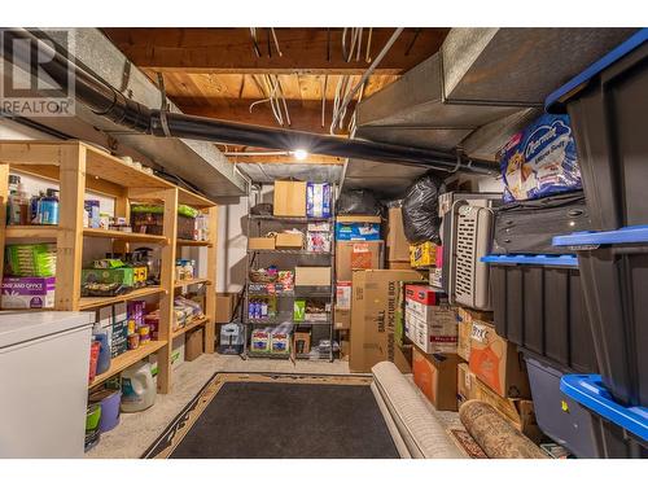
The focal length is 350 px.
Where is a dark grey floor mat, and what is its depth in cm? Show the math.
Pixel: (288, 424)
Opposite edges: (192, 427), (384, 421)
Size in pixels = sqrt((384 - 192)^2 + (427 - 421)^2) = 192 px
Actual size ≈ 135.6 cm
Distance = focal length * actual size / size in pixels = 350 * 135.6 / 192 = 247.2 cm
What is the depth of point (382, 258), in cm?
398.7
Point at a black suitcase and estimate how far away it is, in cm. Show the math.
Pixel: (539, 223)
Opposite edges: (494, 239), (586, 209)
Size in pixels = sqrt((586 - 494)^2 + (239 - 209)^2) = 97 px
Actual size ≈ 46.1 cm
Distance = focal length * actual size / size in pixels = 350 * 46.1 / 97 = 166.3 cm
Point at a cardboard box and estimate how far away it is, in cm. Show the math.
Pixel: (376, 319)
Opposite edges: (370, 371), (380, 270)
Size in pixels = sqrt((380 - 370)^2 + (371 - 270)^2) = 101 px
Actual size ≈ 102.6 cm
Distance = focal length * actual size / size in pixels = 350 * 102.6 / 101 = 355.5 cm
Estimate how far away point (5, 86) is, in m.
1.785
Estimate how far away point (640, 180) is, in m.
0.997
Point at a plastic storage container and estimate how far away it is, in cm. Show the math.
Pixel: (543, 307)
Opposite edges: (503, 255), (592, 372)
Size in pixels = sqrt((592 - 503)^2 + (372 - 255)^2) = 147 px
Actual size ≈ 67.5 cm
Distance = focal length * actual size / size in pixels = 350 * 67.5 / 147 = 160.7 cm
